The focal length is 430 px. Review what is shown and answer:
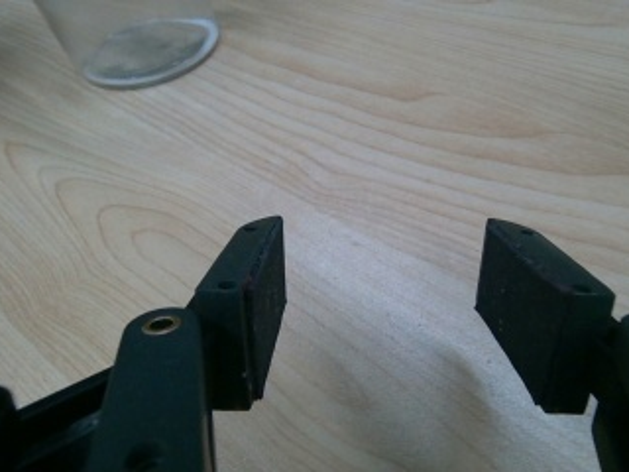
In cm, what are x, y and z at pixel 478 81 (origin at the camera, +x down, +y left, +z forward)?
(-7.1, -7.5, 19.0)

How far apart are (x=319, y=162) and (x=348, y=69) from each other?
0.218ft

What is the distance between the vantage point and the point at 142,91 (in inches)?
8.68

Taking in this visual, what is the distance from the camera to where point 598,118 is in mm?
165

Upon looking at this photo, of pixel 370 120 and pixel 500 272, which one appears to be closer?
pixel 500 272

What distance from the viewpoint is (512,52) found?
0.662ft

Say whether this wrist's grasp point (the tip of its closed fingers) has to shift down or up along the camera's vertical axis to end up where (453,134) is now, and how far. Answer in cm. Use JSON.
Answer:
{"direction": "up", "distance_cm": 4.8}

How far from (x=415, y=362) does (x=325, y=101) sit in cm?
12.7

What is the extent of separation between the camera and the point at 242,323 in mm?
71

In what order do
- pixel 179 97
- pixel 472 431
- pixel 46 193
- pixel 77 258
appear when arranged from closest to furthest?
1. pixel 472 431
2. pixel 77 258
3. pixel 46 193
4. pixel 179 97

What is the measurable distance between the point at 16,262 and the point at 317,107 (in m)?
0.131

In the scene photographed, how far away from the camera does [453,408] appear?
10.7cm

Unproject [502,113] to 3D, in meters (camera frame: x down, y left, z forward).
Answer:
(-0.052, -0.080, 0.175)

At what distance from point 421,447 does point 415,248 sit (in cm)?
6.0

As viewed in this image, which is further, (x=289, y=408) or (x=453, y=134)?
(x=453, y=134)

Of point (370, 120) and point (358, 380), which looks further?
point (370, 120)

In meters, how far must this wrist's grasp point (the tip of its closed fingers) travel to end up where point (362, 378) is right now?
0.033

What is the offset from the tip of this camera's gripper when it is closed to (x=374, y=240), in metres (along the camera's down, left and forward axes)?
(-0.005, -0.003, 0.032)

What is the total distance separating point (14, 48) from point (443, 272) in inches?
11.23

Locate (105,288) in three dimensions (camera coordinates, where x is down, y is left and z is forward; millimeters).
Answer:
(17, 69, 147)

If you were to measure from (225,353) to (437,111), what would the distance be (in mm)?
148

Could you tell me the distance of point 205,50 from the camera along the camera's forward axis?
0.755 feet

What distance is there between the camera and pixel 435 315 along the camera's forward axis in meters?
0.124

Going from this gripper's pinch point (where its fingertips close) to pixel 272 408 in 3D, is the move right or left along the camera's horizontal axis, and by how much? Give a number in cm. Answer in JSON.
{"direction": "left", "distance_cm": 2.9}

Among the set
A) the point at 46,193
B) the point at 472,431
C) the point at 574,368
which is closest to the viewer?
the point at 574,368

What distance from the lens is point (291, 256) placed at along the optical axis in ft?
0.473

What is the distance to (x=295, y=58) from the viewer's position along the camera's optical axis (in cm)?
22.2
